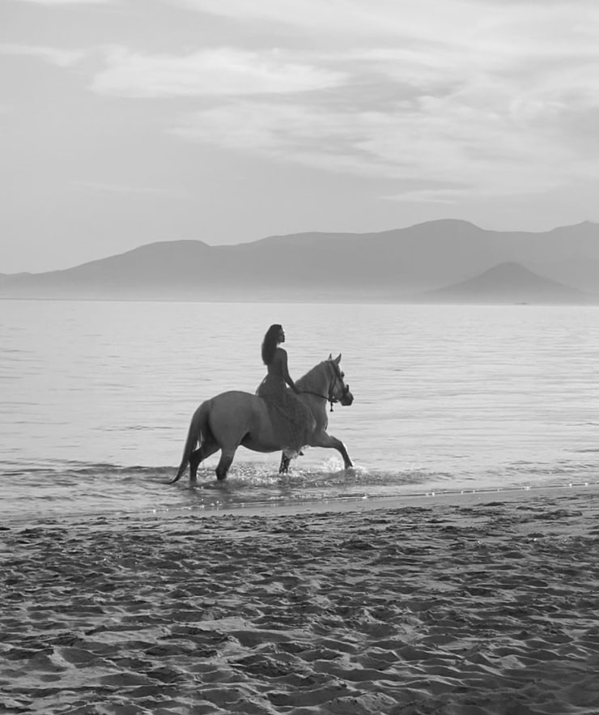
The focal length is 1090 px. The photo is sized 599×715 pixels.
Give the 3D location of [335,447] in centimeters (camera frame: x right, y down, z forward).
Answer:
(53, 132, 1609)

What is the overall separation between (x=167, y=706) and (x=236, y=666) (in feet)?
2.23

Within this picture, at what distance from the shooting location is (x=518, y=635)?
6.68m

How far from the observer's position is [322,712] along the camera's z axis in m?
5.50

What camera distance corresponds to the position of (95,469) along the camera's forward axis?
53.0ft

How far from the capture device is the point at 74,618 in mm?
6984

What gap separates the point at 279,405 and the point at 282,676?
933 centimetres

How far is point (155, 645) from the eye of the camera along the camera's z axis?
643cm

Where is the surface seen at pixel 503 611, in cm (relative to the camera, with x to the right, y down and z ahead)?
(135, 167, 719)

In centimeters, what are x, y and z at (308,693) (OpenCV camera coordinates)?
(5, 176, 573)

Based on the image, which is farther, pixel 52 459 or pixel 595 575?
pixel 52 459

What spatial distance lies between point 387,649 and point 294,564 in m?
2.27

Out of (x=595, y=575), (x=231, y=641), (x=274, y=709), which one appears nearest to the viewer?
(x=274, y=709)

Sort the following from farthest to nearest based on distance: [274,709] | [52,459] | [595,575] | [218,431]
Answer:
[52,459]
[218,431]
[595,575]
[274,709]

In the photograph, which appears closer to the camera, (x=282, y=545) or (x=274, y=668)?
(x=274, y=668)

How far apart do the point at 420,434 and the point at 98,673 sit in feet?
51.7

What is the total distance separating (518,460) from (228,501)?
6.04 m

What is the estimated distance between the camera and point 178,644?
6484 mm

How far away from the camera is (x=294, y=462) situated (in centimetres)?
1742

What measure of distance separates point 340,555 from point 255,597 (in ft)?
5.23

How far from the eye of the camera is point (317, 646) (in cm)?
647

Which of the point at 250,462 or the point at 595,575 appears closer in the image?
the point at 595,575

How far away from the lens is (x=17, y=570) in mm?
8375
